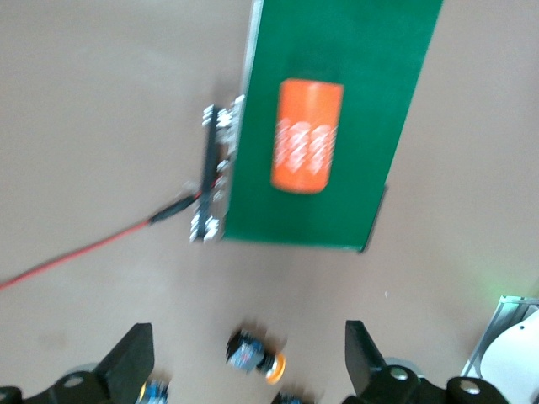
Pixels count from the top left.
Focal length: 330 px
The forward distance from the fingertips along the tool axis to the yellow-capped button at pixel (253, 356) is 9.6 in.
